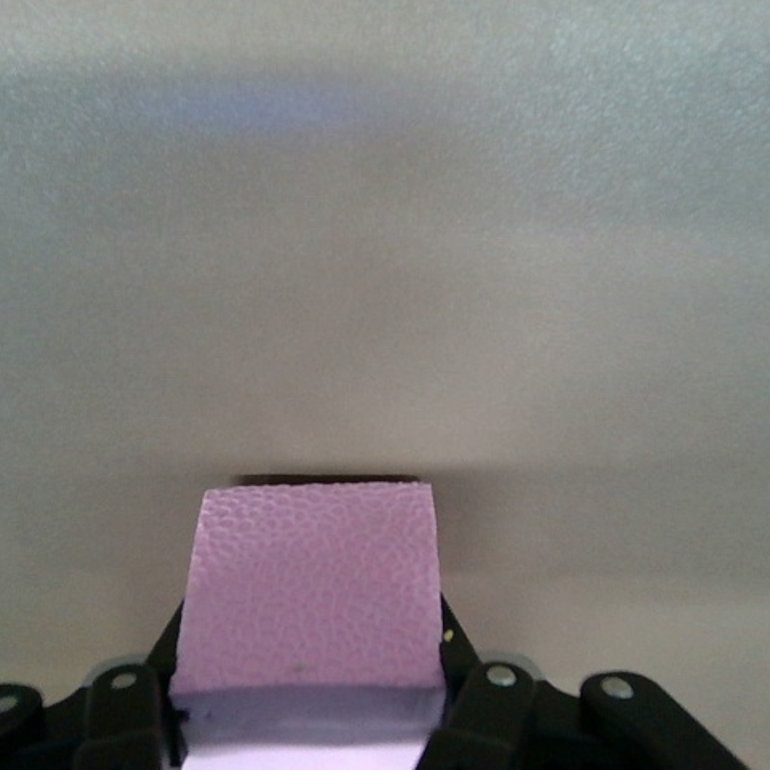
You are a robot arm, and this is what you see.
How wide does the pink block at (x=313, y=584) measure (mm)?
Maybe 52 mm.
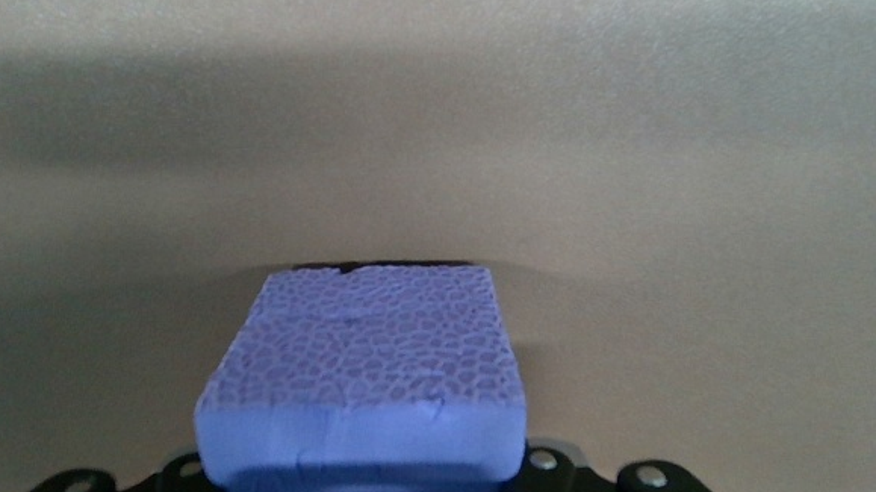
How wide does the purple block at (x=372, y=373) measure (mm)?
Maybe 56 mm.
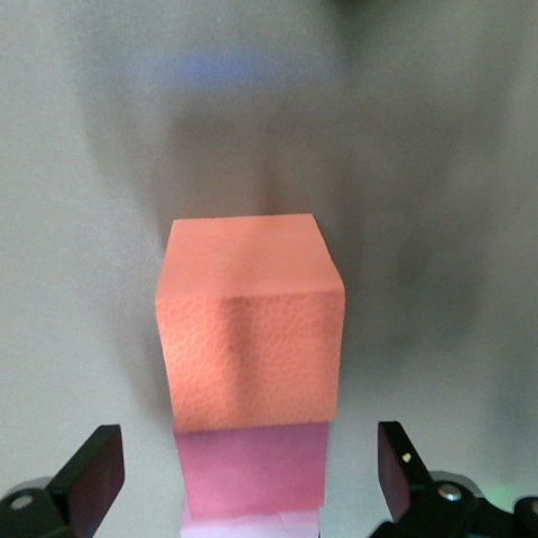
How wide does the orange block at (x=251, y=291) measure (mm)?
Maybe 55 mm.
